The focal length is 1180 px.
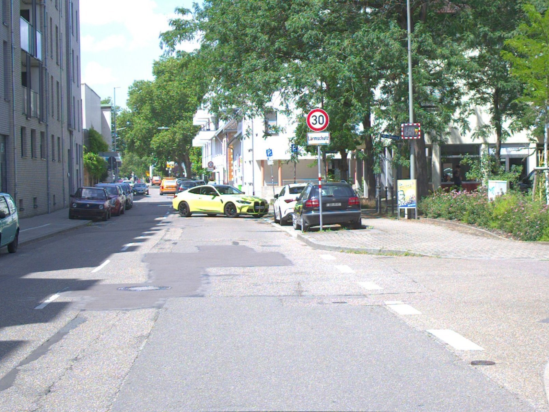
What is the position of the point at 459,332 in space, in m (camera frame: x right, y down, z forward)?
(1.84, 1.25, 11.66)

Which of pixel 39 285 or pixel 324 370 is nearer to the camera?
pixel 324 370

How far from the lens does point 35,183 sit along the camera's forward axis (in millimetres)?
48724

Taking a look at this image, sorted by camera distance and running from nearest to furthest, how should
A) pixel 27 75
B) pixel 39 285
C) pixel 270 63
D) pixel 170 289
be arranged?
pixel 170 289
pixel 39 285
pixel 270 63
pixel 27 75

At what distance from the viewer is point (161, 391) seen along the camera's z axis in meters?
8.60

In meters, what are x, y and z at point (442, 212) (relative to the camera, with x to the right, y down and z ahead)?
(5.25, 0.19, 36.62)

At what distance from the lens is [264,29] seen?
133 ft

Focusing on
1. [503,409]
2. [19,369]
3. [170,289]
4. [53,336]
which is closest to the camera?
[503,409]

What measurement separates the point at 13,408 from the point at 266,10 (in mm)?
38639

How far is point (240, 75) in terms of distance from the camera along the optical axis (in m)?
47.4

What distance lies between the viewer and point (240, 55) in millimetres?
42908

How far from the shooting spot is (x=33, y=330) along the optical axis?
12389 millimetres

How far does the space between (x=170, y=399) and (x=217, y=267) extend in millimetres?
12514

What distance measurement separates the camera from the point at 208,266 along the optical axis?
21.0 meters

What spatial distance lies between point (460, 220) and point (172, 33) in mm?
20969

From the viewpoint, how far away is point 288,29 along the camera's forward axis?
4376 cm

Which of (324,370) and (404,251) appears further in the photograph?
(404,251)

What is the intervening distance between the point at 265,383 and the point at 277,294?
6.96 meters

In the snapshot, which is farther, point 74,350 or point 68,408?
point 74,350

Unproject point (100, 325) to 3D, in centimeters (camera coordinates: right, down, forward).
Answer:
(-190, 130, 1286)

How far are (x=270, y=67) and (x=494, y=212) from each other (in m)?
15.4

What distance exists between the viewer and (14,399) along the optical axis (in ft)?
27.4

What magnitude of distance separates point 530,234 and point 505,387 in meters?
17.5
